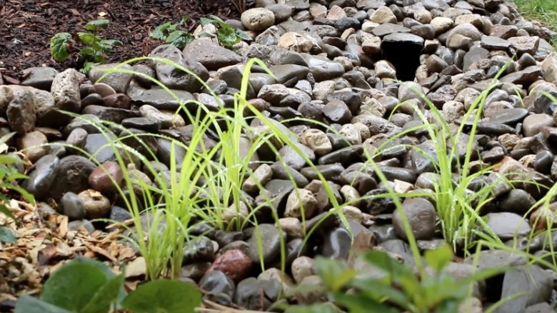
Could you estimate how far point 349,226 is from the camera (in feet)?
6.38

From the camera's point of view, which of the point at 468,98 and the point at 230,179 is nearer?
the point at 230,179

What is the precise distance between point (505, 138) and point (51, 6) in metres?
2.74

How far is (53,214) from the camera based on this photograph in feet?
7.00

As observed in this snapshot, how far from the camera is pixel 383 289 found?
895 mm

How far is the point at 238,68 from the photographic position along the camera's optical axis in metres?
3.16

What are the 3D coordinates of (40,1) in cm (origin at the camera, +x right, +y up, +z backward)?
(-146, 95, -385)

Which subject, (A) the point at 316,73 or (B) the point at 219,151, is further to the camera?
(A) the point at 316,73

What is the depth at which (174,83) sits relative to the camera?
2975 millimetres

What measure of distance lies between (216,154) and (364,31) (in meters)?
1.97

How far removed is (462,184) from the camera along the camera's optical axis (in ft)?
6.57

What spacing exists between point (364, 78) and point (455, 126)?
0.75 m

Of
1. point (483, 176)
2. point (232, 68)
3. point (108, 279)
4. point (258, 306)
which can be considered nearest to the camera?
point (108, 279)

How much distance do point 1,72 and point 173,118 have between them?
0.91 m

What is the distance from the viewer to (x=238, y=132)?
207cm

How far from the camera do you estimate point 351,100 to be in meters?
3.14

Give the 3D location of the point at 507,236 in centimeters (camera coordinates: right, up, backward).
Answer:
(75, -26, -206)

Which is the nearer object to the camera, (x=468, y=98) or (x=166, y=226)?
(x=166, y=226)

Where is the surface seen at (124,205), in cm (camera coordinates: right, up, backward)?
(-56, -18, -227)

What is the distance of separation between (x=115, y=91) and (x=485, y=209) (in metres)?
1.68

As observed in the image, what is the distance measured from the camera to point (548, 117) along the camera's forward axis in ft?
9.18

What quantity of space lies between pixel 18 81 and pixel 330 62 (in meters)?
1.65

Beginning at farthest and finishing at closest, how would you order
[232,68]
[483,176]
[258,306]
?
[232,68], [483,176], [258,306]
